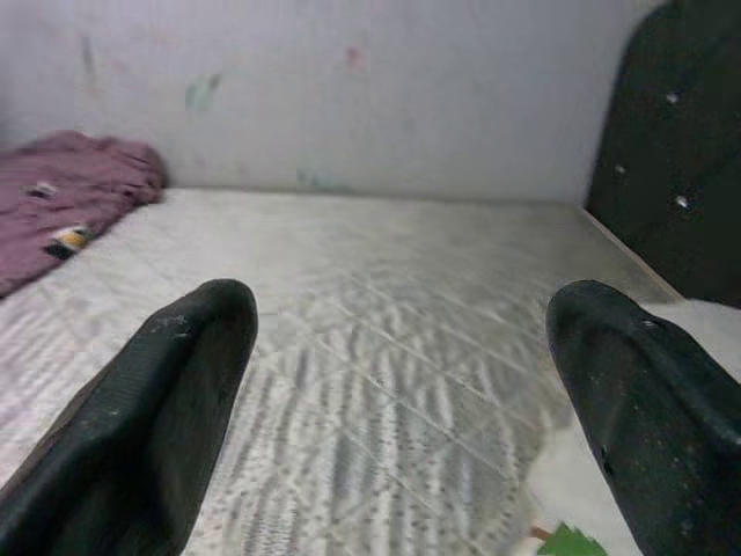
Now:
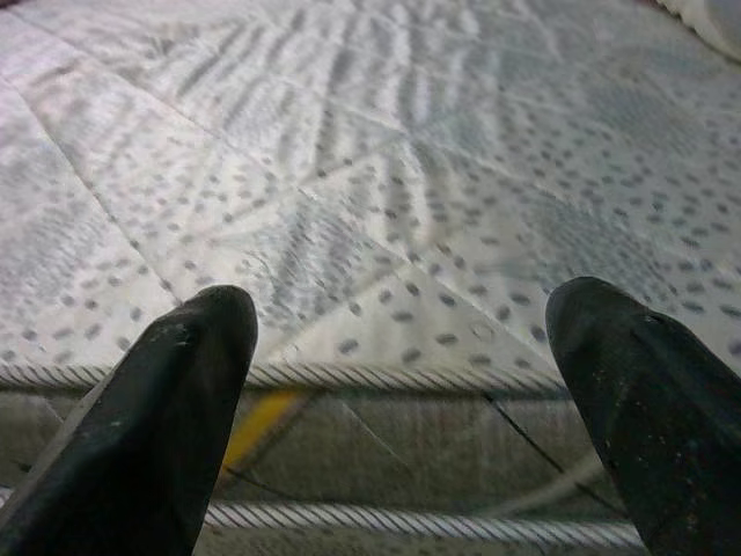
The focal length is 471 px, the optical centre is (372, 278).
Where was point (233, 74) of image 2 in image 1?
[246, 463]
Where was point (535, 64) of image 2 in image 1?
[499, 486]
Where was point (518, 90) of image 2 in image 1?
[486, 535]
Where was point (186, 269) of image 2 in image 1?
out of view
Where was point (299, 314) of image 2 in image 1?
out of view
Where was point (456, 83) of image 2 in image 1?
[436, 515]
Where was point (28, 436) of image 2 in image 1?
out of view
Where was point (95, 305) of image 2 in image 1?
out of view
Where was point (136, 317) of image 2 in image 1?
out of view
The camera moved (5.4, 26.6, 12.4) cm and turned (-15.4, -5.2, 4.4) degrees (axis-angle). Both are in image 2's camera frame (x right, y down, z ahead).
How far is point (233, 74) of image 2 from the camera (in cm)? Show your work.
In image 1: (246, 463)
Lens distortion: small
With the camera's turn undone = (246, 463) rotated by (15.4, 5.2, -4.4) degrees = (306, 333)
Disparity in y = 333 - 74 = 259 px
Pixels from centre = 333 - 278 = 55 px
Depth = (focal length * move down - pixels from centre * move ahead) / disparity = (471 * 26.6 - 55 * 12.4) / 259 = (12528.6 - 682) / 259 = 11846.6 / 259 = 45.7 cm
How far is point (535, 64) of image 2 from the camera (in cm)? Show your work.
In image 1: (499, 486)
Lens distortion: small
With the camera's turn undone = (499, 486) rotated by (15.4, 5.2, -4.4) degrees = (545, 340)
Disparity in y = 340 - 64 = 276 px
Pixels from centre = 340 - 278 = 62 px
Depth = (focal length * move down - pixels from centre * move ahead) / disparity = (471 * 26.6 - 62 * 12.4) / 276 = (12528.6 - 768.8) / 276 = 11759.8 / 276 = 42.6 cm
